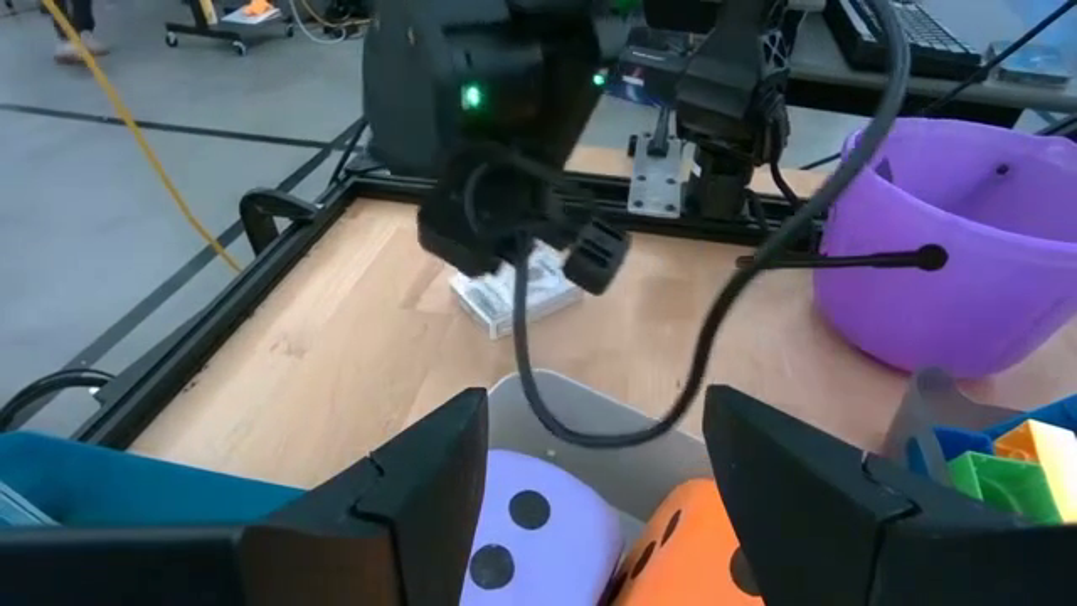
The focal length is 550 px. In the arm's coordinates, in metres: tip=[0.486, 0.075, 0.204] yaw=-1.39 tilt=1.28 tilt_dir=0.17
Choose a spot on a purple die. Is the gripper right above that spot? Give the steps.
Purple die: pixel (547, 544)
Spot straight below the gripper: below the picture
Offset right in the picture ≈ -0.005 m
Offset up in the picture ≈ 0.038 m
Picture right, in the arm's axes = (cos(yaw), sin(yaw)) = (cos(-1.39), sin(-1.39)) = (0.180, -0.984)
Picture up, in the arm's axes = (-sin(yaw), cos(yaw)) = (0.984, 0.180)
Move = offset right × picture right + offset up × picture up = -0.005 × (0.180, -0.984) + 0.038 × (0.984, 0.180) = (0.036, 0.012) m
Goal = tip + move = (0.486, 0.075) + (0.036, 0.012) = (0.522, 0.087) m
Length of the move = √(0.036² + 0.012²) = 0.038 m
Lined up (within 0.02 m)? 0.038 ≥ 0.02, so no
